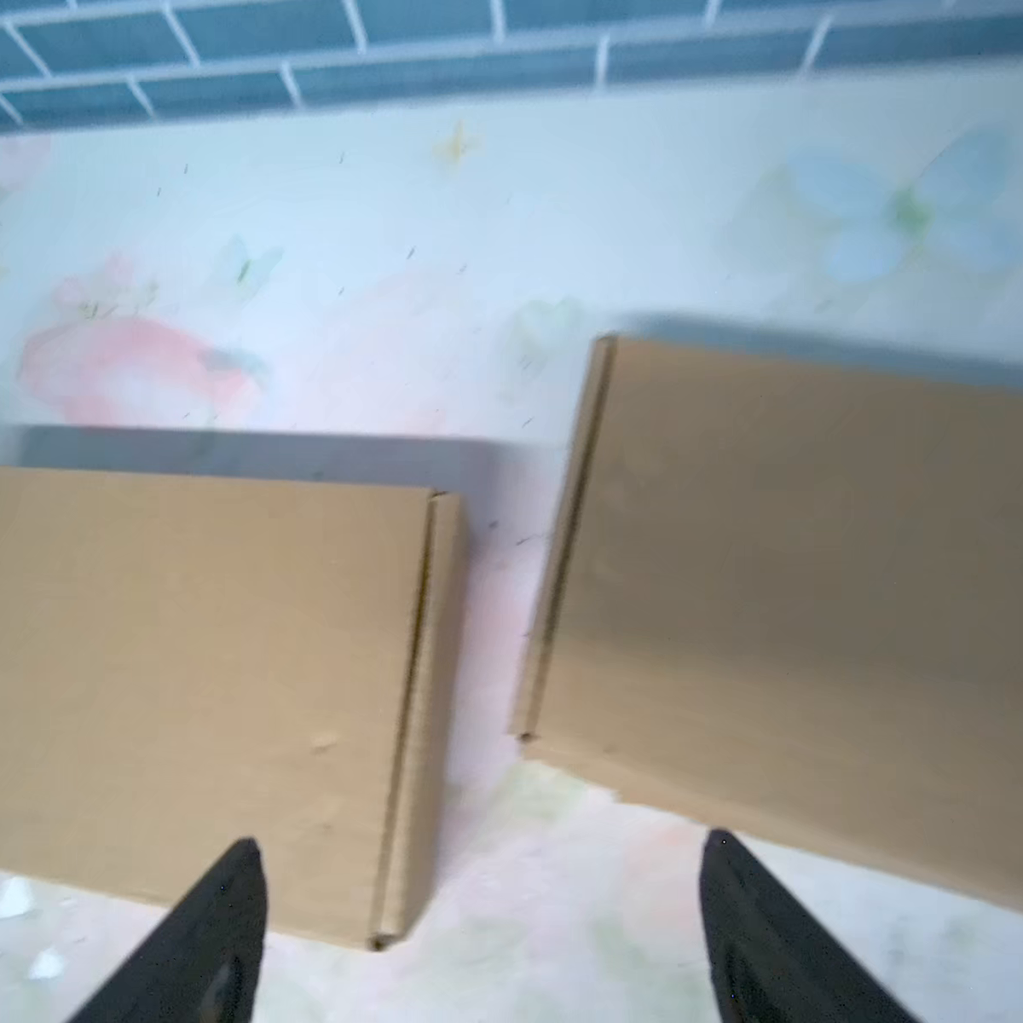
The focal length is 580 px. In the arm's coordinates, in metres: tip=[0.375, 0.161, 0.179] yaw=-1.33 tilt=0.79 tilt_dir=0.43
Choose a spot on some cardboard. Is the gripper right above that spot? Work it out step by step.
Cardboard: at (149, 666)
Where the gripper would land: (538, 782)
Gap right in the picture ≈ -0.157 m
Gap up in the picture ≈ 0.044 m
Picture right, in the arm's axes = (cos(yaw), sin(yaw)) = (cos(-1.33), sin(-1.33)) = (0.238, -0.971)
Picture up, in the arm's axes = (-sin(yaw), cos(yaw)) = (0.971, 0.238)
Move = gap right · picture right + gap up · picture up = -0.157 · (0.238, -0.971) + 0.044 · (0.971, 0.238) = (0.005, 0.163) m
Goal = tip + move = (0.375, 0.161) + (0.005, 0.163) = (0.380, 0.324) m
Distance to move = √(0.005² + 0.163²) = 0.163 m
Lined up (within 0.02 m)? 0.163 ≥ 0.02, so no
